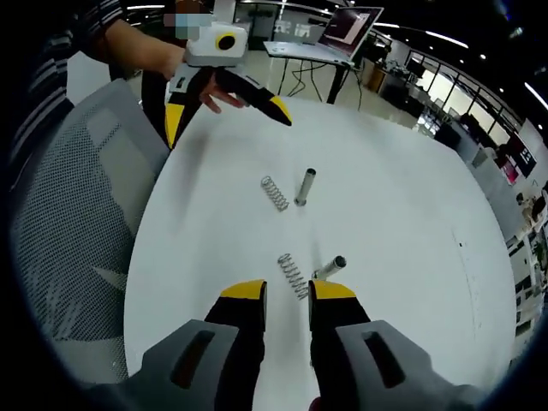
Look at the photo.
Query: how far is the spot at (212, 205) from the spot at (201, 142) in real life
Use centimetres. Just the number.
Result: 14.5
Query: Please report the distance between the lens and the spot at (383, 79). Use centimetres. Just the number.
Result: 344.3
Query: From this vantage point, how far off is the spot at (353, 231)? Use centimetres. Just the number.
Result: 22.6
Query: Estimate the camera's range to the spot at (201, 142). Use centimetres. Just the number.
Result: 29.2
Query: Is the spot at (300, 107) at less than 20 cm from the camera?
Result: no
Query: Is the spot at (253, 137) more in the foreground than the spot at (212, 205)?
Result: no
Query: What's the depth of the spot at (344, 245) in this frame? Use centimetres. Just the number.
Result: 21.2
